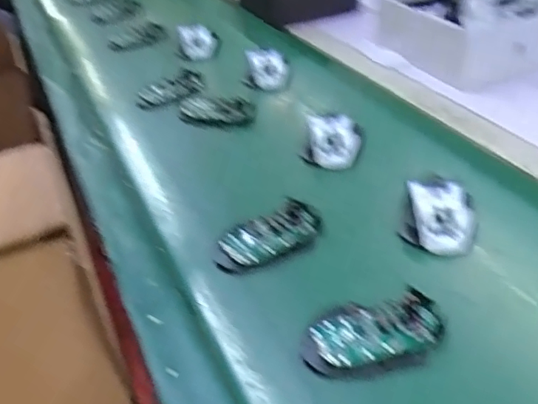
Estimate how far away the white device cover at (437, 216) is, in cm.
57.5
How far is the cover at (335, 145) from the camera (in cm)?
70.7
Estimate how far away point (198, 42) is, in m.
1.023
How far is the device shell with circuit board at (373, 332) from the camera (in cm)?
47.1
